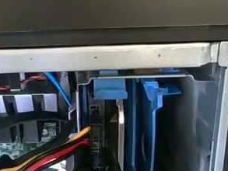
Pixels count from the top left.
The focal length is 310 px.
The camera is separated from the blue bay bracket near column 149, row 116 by 19.4 cm.
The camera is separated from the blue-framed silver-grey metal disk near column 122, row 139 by 17.6 cm.
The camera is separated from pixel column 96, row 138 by 16.4 cm.
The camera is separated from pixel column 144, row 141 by 21.7 cm.
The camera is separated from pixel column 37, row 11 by 12.5 cm.
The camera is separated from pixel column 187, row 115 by 20.8 cm.
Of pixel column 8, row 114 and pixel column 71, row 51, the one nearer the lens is pixel column 71, row 51.
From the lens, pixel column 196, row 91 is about 19.3 cm away.
